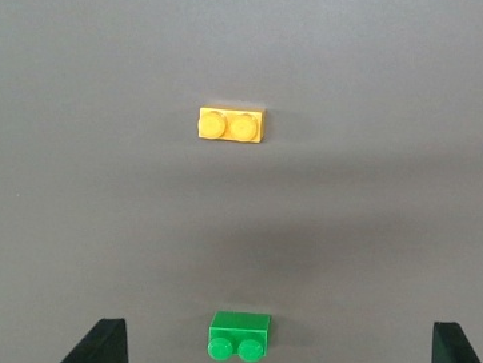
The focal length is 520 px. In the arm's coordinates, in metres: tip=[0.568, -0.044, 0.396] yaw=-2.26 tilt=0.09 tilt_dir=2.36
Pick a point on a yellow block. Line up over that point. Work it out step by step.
Yellow block: pixel (220, 124)
Going straight down, the gripper lands at: (308, 129)
Gap right in the picture: about -0.087 m
Gap up in the picture: about 0.014 m
Picture right, in the arm's axes = (cos(yaw), sin(yaw)) = (cos(-2.26), sin(-2.26)) = (-0.636, -0.772)
Picture up, in the arm's axes = (-sin(yaw), cos(yaw)) = (0.772, -0.636)
Move = gap right * picture right + gap up * picture up = -0.087 * (-0.636, -0.772) + 0.014 * (0.772, -0.636) = (0.066, 0.058) m
New position = tip + move = (0.568, -0.044) + (0.066, 0.058) = (0.634, 0.014) m
Distance to move = sqrt(0.066^2 + 0.058^2) = 0.088 m
Lined up already (within 0.02 m)? 0.088 >= 0.02, so no
